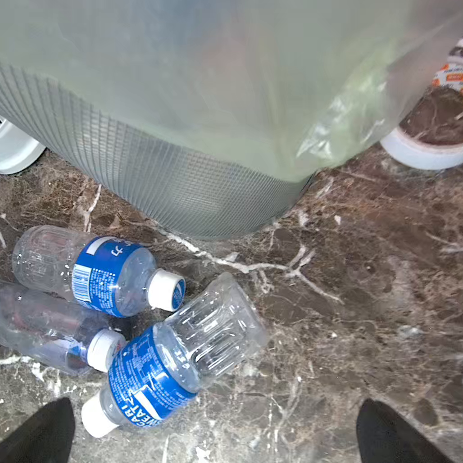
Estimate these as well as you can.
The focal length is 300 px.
Would the blue-labelled bottle seen at (100, 272) be in the half of this photo touching the neighbouring image if the neighbour went on the right?
Answer:
No
Which direction, right or left, would you tug the blue-labelled bottle seen at (100, 272) to get it farther from the middle of the image?
Answer:
Left
